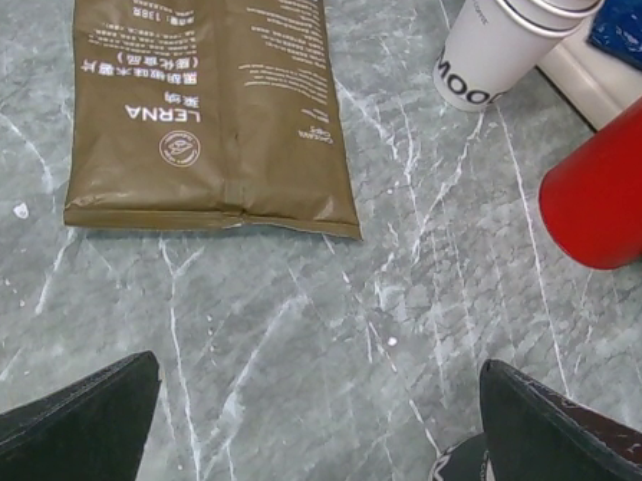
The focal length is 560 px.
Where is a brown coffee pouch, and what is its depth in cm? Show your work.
Position in the image: (207, 117)
Edge pixels: (77, 86), (335, 96)
Span in pixels = sqrt((335 - 77)^2 + (96 - 86)^2) = 258 px
Actual span ≈ 18.2 cm
Depth = focal length * actual span / span in pixels = 560 * 18.2 / 258 = 39.5 cm
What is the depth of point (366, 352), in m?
0.393
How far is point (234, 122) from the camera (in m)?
0.385
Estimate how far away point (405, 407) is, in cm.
39.0
